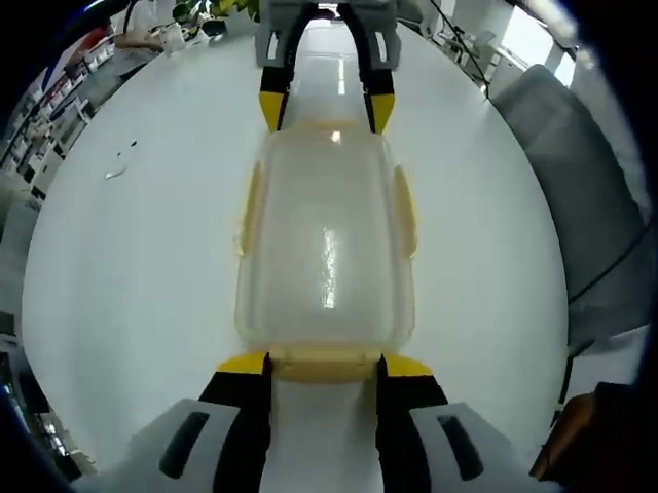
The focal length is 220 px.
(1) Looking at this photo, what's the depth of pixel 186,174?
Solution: About 17.8 cm.
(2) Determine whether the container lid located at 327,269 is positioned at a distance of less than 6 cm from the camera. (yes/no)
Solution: No.
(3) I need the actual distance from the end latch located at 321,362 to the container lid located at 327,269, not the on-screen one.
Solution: About 5.3 cm.
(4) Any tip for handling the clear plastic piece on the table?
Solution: Grip it gently by its edges so the plastic and side flaps don't bend or crack.
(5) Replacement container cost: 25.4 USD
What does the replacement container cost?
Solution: The replacement container costs 25.4 USD.
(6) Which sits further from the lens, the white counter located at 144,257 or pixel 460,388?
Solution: The white counter located at 144,257.
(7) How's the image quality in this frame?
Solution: It's a bit soft, with fisheye distortion, dark corners and some glare on the plastic.
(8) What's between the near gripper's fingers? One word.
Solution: Latch
